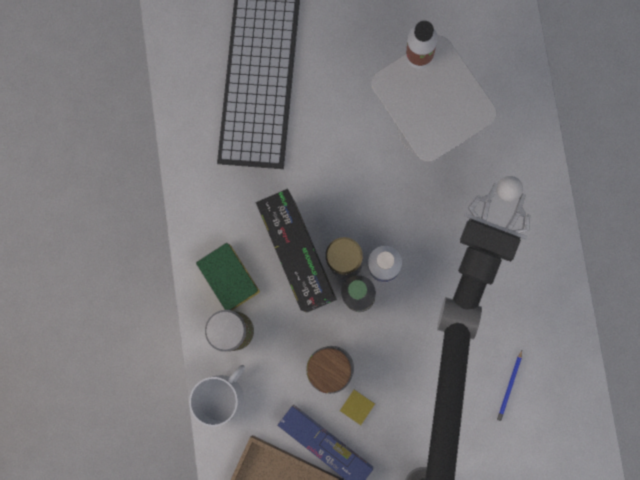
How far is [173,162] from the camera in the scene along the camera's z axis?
5.312ft

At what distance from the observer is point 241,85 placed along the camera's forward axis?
161.1 cm

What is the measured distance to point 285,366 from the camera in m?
1.560

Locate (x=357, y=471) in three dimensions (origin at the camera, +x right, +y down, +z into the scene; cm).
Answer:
(6.8, 41.8, 149.2)

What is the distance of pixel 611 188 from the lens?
2.439 m

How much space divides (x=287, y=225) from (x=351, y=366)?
0.895 feet

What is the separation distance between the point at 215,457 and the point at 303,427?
0.600 ft

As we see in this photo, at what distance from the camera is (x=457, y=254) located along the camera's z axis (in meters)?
1.565

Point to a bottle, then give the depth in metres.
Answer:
(421,45), 1.304 metres

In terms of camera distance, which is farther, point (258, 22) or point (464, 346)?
point (258, 22)

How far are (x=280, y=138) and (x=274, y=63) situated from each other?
0.150 meters

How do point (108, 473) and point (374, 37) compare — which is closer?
point (374, 37)

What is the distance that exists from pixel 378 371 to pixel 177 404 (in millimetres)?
1068

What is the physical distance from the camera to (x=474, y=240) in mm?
1344

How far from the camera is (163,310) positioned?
97.59 inches

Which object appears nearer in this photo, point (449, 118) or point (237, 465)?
point (449, 118)

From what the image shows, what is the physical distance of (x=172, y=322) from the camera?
2.473 m

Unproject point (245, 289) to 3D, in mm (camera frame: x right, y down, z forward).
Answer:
(-139, 92, 1545)
